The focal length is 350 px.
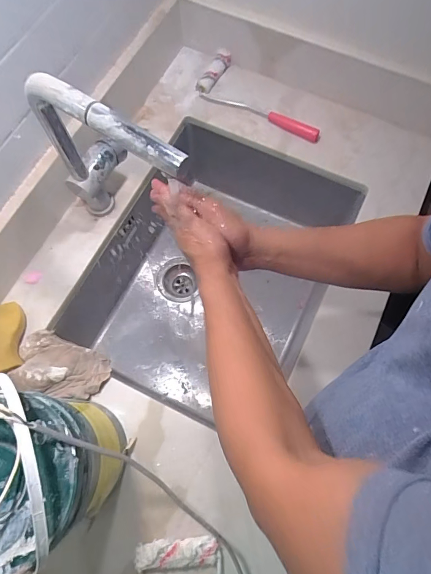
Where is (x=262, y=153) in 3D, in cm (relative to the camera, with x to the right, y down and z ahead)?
(9.9, -27.6, 74.5)

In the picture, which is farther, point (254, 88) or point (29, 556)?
point (254, 88)

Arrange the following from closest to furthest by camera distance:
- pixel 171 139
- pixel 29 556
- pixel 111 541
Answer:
1. pixel 29 556
2. pixel 111 541
3. pixel 171 139

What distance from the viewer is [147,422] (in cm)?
54.6

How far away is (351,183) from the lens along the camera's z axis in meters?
0.708

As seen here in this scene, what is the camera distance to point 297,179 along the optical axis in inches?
30.67

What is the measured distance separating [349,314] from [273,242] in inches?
9.90

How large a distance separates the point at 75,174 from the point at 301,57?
20.11 inches

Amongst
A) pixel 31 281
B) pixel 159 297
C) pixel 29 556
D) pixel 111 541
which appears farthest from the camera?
pixel 159 297

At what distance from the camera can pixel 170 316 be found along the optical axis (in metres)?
0.846

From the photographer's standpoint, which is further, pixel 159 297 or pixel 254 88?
pixel 159 297

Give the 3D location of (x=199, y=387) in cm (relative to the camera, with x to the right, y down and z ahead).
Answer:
(-3.6, 22.7, 77.6)

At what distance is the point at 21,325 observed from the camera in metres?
0.580

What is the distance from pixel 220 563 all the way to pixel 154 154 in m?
0.541

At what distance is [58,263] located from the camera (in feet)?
2.111

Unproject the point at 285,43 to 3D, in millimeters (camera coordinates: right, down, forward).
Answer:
(138, -477, 714)

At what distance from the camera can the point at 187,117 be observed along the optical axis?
75.5cm

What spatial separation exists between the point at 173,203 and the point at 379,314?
407 mm

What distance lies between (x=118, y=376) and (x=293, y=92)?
72.4 centimetres

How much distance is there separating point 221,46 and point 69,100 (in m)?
0.547

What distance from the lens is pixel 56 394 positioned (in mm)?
547

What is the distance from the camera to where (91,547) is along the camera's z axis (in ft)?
1.595

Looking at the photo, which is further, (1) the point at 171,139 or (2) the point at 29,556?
(1) the point at 171,139
